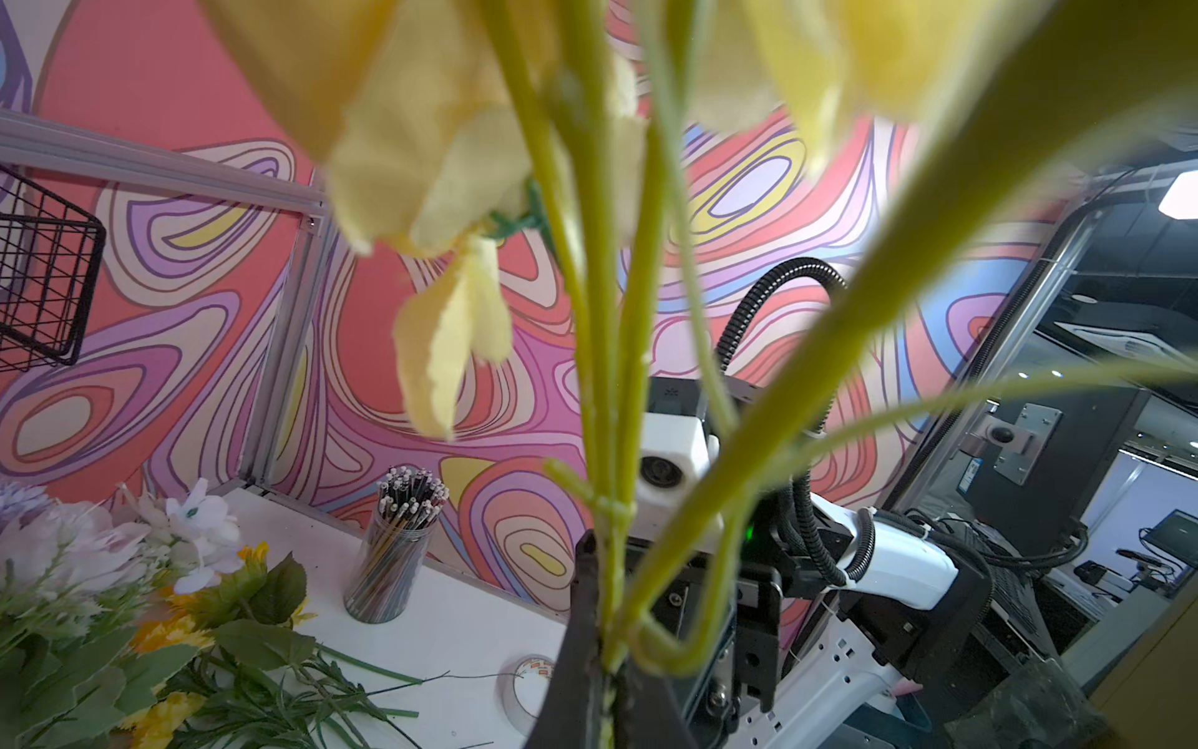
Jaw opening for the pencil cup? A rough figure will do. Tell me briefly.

The true width of the pencil cup is 8 cm.

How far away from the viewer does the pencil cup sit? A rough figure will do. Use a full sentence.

The pencil cup appears at a camera distance of 55 cm.

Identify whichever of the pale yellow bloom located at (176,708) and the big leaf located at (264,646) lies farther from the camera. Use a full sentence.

Between the pale yellow bloom located at (176,708) and the big leaf located at (264,646), the one lying at greater depth is the big leaf.

